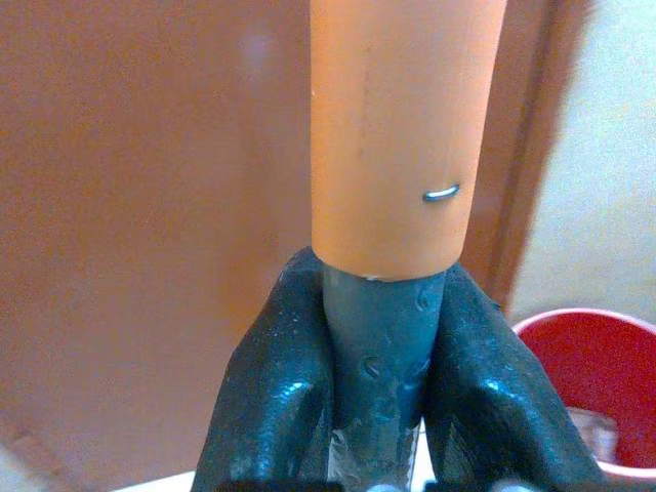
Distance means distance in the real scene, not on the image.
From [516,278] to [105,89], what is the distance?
60.1 cm

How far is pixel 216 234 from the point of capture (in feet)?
1.61

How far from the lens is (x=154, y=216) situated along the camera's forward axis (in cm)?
46.1

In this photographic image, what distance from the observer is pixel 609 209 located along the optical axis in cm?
60.1

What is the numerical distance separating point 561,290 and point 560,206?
0.19m

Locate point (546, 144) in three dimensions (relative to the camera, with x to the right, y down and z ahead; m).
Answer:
(0.264, -0.127, 0.515)

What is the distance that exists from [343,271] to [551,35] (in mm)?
494

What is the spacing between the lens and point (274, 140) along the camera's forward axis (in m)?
0.44

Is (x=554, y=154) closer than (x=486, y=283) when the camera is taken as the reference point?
Yes

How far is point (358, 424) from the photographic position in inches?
2.93

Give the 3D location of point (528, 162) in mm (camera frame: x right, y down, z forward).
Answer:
(247, -106, 527)

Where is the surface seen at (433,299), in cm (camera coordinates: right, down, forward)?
(1.5, 0.8, 6.3)

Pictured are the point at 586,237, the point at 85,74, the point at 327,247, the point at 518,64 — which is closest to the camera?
the point at 327,247

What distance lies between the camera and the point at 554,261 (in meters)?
0.65

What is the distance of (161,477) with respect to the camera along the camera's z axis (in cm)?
76.6

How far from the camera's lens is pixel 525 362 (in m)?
0.06

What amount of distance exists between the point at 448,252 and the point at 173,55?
1.274 feet

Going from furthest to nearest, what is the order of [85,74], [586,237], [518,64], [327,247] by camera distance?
[586,237]
[518,64]
[85,74]
[327,247]

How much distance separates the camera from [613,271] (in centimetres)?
69.4

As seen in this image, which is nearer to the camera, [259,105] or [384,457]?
[384,457]

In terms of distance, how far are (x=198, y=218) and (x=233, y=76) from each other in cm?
16.3

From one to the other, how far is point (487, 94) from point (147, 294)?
21.10 inches
